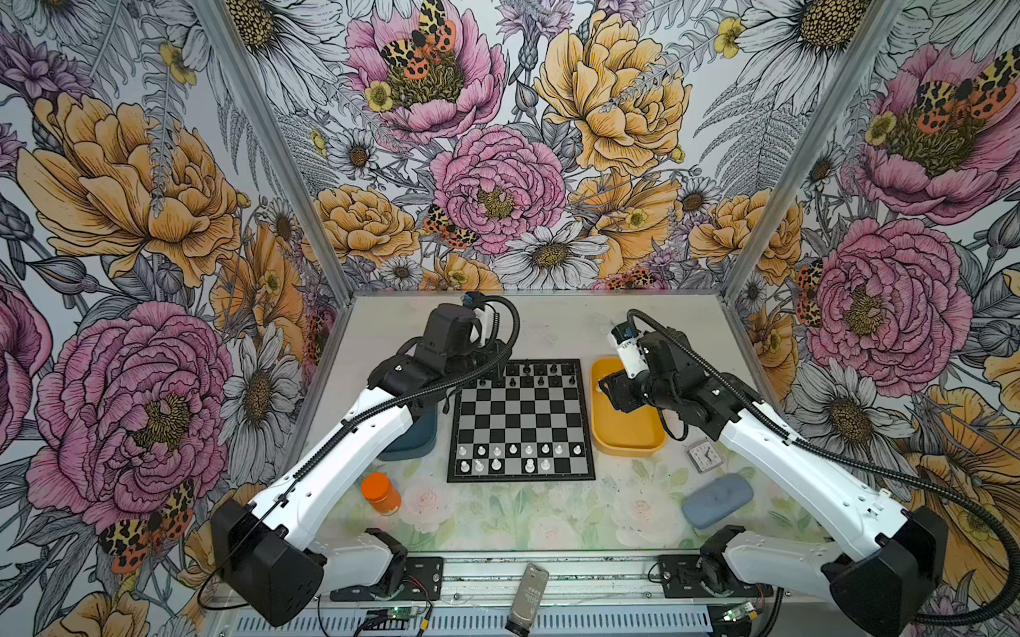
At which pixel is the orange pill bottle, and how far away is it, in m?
(382, 496), 0.762 m
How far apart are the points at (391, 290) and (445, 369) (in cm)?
79.5
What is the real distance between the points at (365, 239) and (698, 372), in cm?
93.2
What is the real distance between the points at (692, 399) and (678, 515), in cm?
42.2
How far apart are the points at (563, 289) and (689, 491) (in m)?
0.671
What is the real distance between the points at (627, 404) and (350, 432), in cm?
44.1
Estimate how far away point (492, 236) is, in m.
1.120
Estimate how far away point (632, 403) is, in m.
0.694
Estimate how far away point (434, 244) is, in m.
1.142
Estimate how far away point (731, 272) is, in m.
1.224
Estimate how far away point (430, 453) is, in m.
0.908
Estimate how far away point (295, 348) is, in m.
0.978
